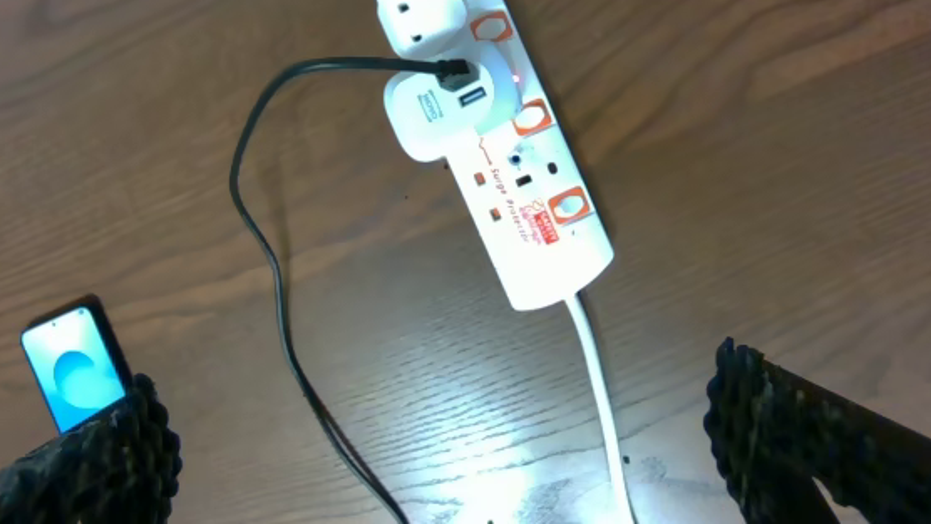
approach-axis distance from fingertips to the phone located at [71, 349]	0.254m
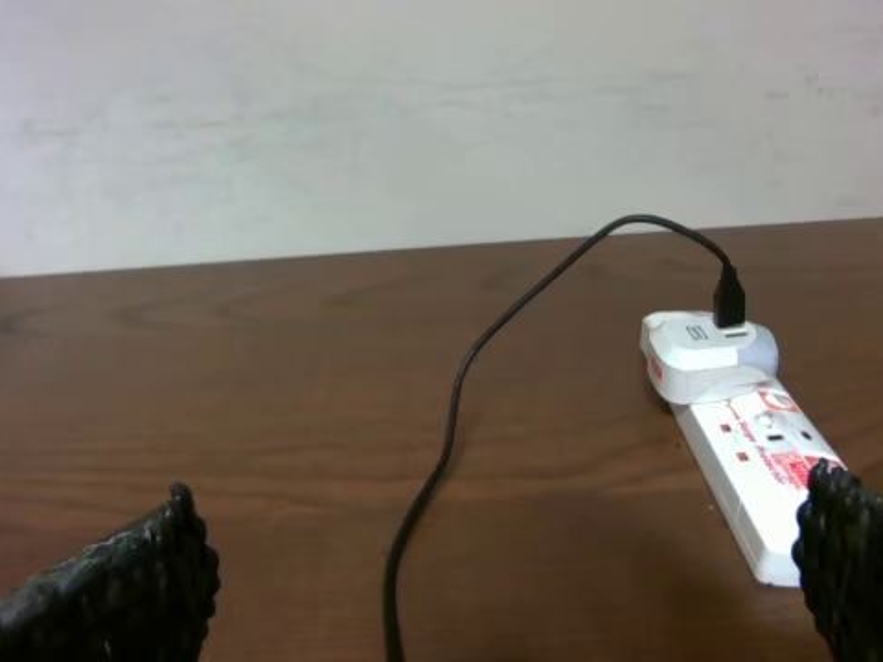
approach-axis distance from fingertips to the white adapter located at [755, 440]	0.183m
